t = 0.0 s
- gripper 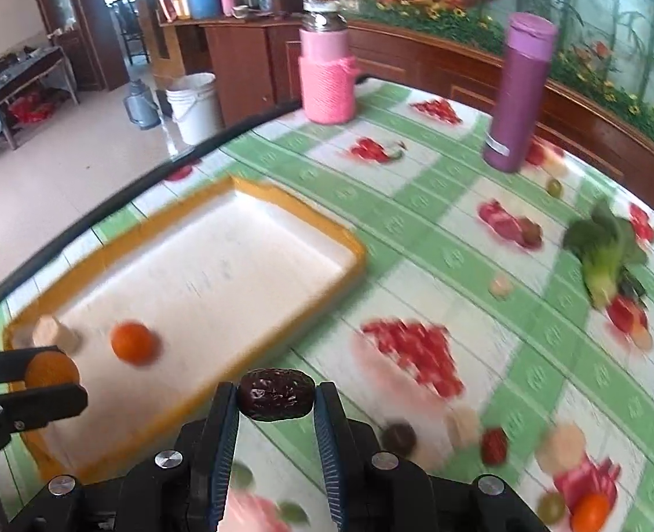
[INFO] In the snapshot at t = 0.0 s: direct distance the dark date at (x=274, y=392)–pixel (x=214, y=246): 10 in
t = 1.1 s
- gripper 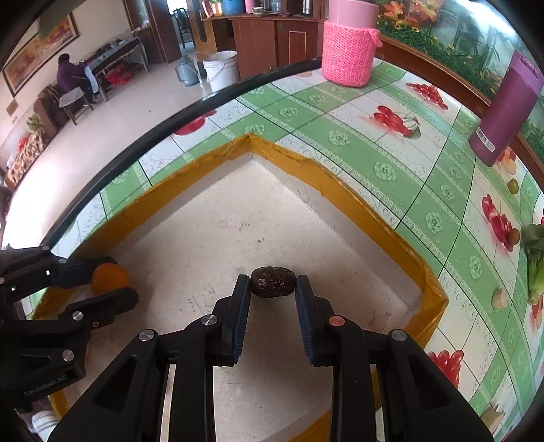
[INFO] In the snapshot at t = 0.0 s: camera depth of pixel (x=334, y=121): 20 in
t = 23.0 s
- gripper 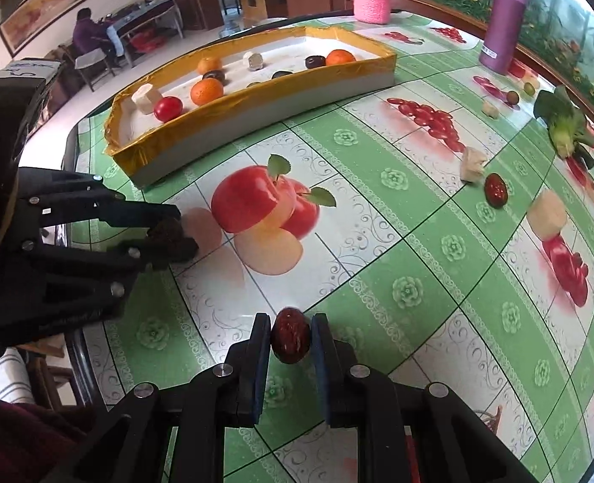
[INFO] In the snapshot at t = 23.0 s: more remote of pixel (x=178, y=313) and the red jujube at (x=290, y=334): pixel (x=178, y=313)
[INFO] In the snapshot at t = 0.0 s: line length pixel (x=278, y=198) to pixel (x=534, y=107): 14 in
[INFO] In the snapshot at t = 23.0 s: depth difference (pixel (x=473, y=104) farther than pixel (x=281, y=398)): 4 in
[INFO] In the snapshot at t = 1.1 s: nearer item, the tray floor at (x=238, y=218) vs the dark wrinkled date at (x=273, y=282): the dark wrinkled date
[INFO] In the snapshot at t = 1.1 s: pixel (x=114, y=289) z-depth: 4 in
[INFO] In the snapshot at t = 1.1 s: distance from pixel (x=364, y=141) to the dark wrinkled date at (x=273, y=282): 7 in
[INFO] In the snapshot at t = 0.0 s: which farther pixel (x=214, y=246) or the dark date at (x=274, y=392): pixel (x=214, y=246)
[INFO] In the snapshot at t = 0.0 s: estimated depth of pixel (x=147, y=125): 84 in
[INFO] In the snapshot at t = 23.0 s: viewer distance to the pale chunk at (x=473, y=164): 6 in
